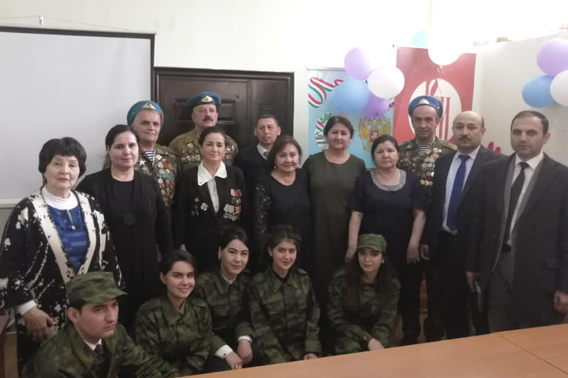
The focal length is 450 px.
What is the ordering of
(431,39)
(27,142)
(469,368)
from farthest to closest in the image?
(431,39), (27,142), (469,368)

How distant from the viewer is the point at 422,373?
1405mm

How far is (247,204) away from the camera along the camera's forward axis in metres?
2.59

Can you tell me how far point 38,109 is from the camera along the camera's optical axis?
10.0 feet

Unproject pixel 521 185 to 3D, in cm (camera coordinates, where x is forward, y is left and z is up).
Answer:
(218, -114, 2)

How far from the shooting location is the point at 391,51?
144 inches

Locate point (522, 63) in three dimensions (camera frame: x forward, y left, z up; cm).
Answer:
(362, -191, 101)

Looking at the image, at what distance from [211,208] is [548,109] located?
251 centimetres

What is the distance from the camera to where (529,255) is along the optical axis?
6.97 ft

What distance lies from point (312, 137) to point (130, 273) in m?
2.00

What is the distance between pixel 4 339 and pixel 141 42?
210cm

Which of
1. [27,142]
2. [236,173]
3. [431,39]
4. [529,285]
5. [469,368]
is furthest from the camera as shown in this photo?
[431,39]

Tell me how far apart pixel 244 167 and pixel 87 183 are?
1.05 metres

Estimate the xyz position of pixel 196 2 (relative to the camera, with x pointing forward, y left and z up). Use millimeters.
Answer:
(3508, 681, 1444)

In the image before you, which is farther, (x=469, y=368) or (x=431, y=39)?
(x=431, y=39)

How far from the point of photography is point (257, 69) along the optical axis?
3689 millimetres

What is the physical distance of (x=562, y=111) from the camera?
3.16 m

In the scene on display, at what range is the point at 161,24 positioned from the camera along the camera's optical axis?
346 centimetres

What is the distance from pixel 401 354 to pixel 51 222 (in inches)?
57.3

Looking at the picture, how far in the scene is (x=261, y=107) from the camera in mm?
3754

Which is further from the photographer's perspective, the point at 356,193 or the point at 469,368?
the point at 356,193

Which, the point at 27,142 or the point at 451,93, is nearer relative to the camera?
the point at 27,142

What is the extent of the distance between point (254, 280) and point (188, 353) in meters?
0.48
